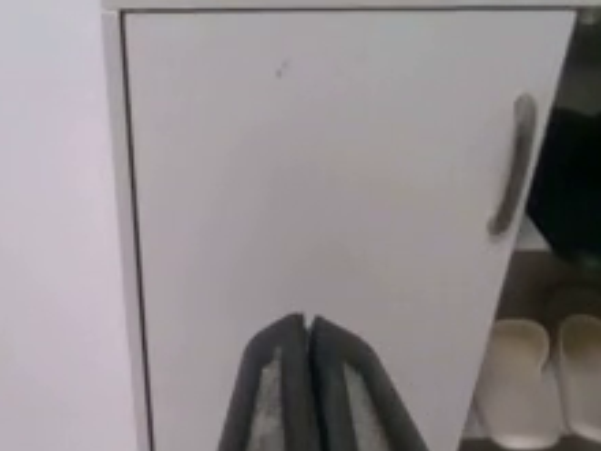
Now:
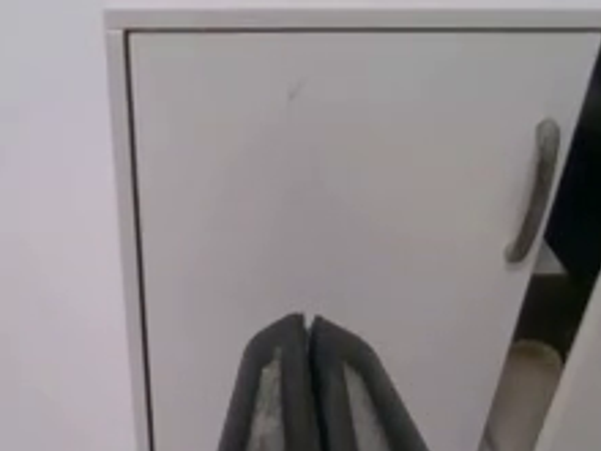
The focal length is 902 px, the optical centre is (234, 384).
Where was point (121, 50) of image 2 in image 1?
[117, 31]
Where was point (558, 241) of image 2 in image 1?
[540, 216]
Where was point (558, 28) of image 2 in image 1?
[534, 6]
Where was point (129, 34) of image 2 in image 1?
[125, 14]
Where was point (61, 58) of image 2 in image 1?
[59, 47]
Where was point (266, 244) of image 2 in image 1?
[258, 221]
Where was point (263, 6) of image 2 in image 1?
out of view
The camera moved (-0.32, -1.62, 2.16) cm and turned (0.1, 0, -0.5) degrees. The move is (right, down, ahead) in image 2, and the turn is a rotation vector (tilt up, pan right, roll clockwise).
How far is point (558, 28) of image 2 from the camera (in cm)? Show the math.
In image 1: (534, 6)
Lens distortion: small
Without the rotation = (534, 6) rotated by (-0.1, 0, 0.5) degrees = (537, 10)
Disparity in x = 537 − 558 = -21 px
Pixels from centre = 537 − 234 = 303 px
Depth = (focal length × move right − pixels from centre × move ahead) ÷ disparity = (902 × (-0.32) − 303 × 2.16) ÷ (-21) = (-288.64 − 654.48) ÷ (-21) = -943.12 ÷ (-21) = 44.9 cm
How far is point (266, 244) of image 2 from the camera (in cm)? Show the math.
In image 1: (258, 221)
Lens distortion: small
Without the rotation = (258, 221) rotated by (-0.1, 0, 0.5) degrees = (259, 223)
Disparity in y = 223 − 244 = -21 px
Pixels from centre = 223 − 384 = -161 px
Depth = (focal length × move down − pixels from centre × move ahead) ÷ disparity = (902 × (-1.62) − (-161) × 2.16) ÷ (-21) = (-1461.24 − (-347.76)) ÷ (-21) = -1113.48 ÷ (-21) = 53.0 cm
